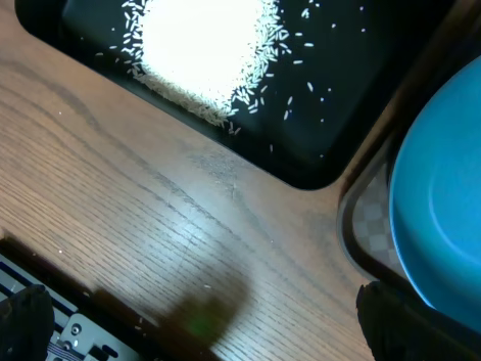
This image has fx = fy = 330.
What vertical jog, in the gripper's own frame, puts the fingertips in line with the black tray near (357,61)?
47 mm up

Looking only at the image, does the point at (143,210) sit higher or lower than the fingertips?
higher

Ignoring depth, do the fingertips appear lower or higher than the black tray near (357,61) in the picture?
lower

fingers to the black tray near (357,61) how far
222 mm

